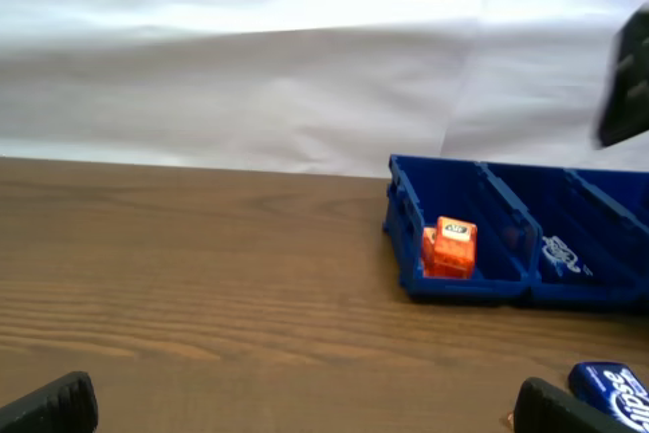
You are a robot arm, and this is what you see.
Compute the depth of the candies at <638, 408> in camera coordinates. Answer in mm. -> 276 mm
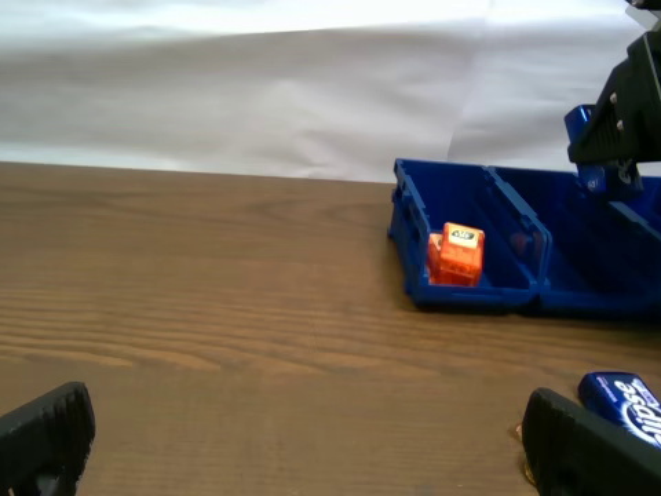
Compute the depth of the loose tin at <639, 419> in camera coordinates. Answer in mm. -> 275 mm
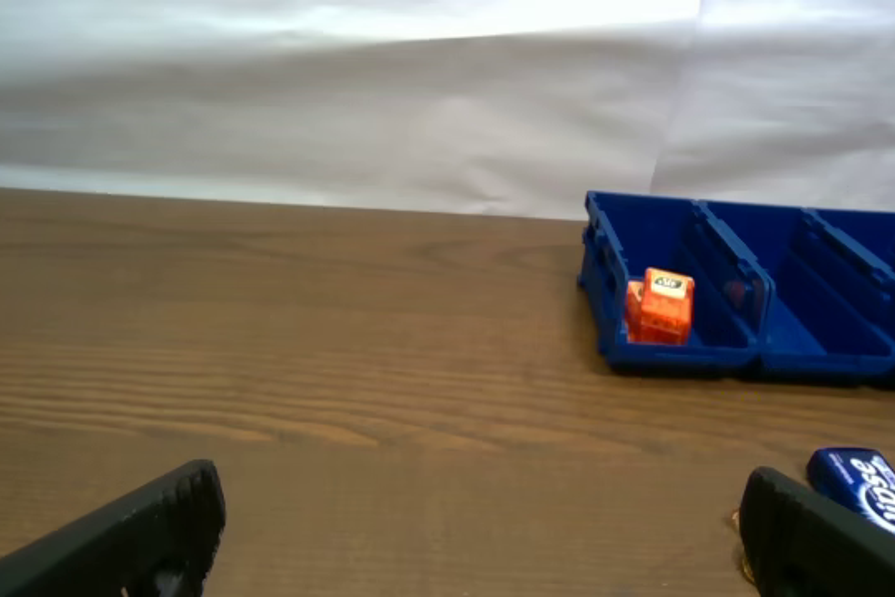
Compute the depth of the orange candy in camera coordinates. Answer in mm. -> 390 mm
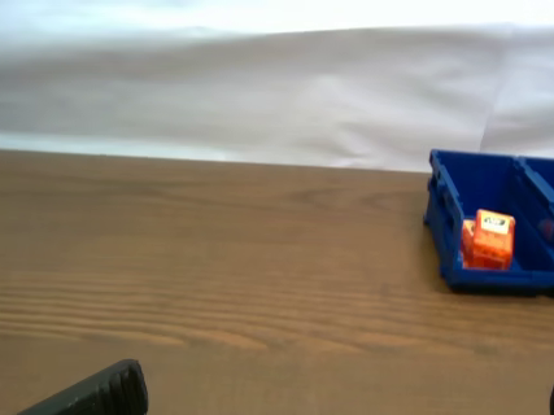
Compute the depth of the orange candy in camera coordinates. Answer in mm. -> 391 mm
